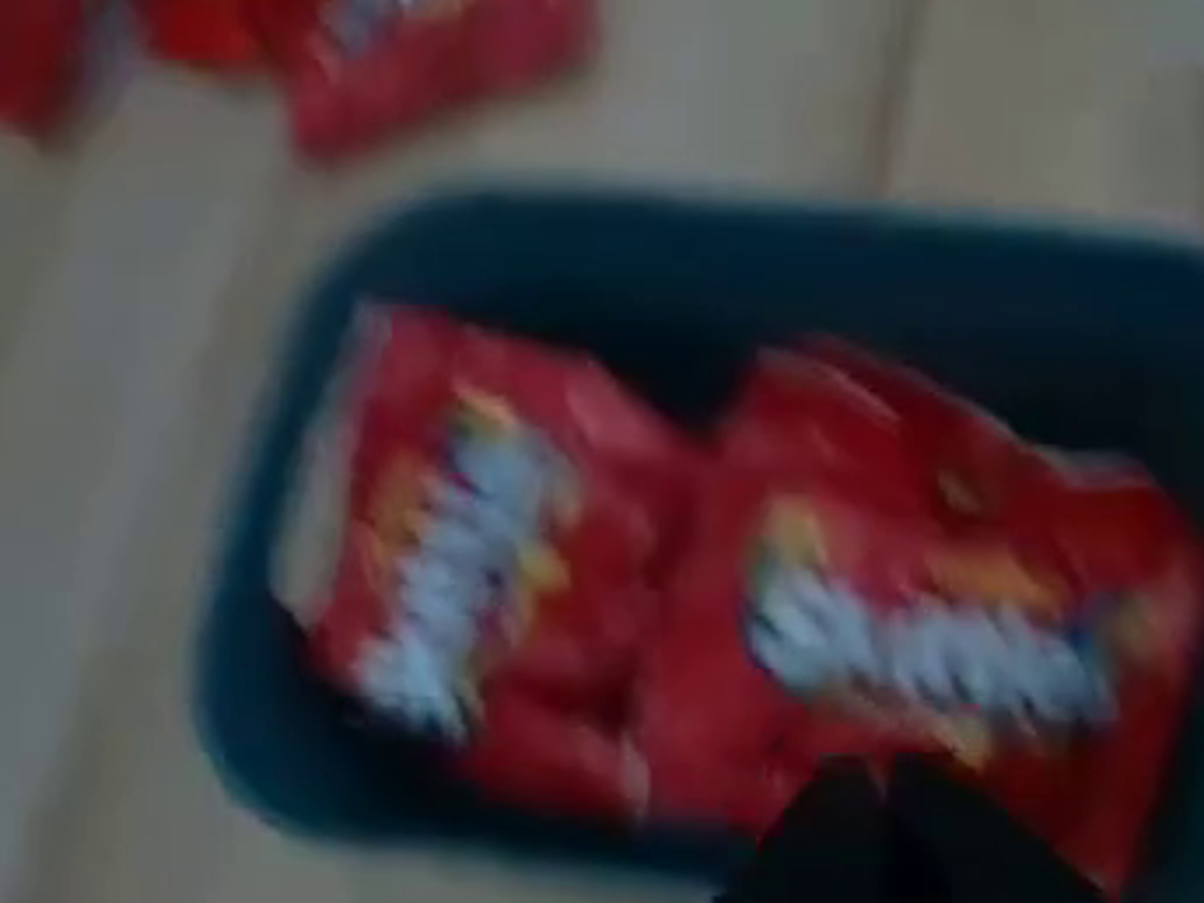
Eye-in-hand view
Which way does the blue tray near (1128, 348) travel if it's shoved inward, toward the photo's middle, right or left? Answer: left
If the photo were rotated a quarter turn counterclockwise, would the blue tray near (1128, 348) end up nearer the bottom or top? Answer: top
